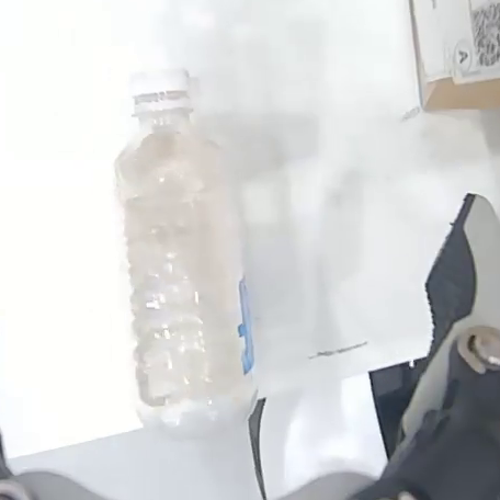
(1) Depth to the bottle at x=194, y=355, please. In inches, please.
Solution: Approximately 9.8 in
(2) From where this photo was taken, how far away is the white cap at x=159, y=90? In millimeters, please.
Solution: Approximately 248 mm
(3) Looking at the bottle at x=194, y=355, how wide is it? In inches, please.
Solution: Approximately 2.1 in
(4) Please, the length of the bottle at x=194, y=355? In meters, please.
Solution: Approximately 0.172 m
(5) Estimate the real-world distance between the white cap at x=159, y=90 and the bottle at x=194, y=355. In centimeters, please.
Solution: Approximately 12.7 cm
